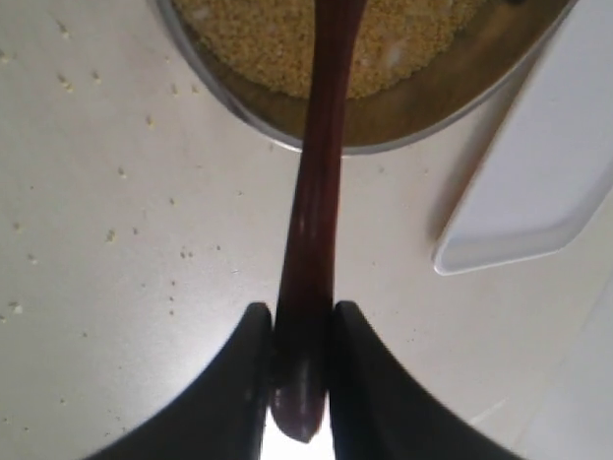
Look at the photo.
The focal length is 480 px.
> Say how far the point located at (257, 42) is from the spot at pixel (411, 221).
7.9 inches
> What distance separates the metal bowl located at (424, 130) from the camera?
Depth: 6.0 inches.
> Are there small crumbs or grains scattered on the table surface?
Yes, small grains are scattered across it.
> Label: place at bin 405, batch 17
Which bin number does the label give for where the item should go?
Bin 405
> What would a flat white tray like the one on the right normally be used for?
Holding or carrying items
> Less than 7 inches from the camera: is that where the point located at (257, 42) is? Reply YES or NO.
YES.
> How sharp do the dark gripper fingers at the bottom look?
Blurry and out of focus
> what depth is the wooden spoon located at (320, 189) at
Somewhere near 4.2 inches.
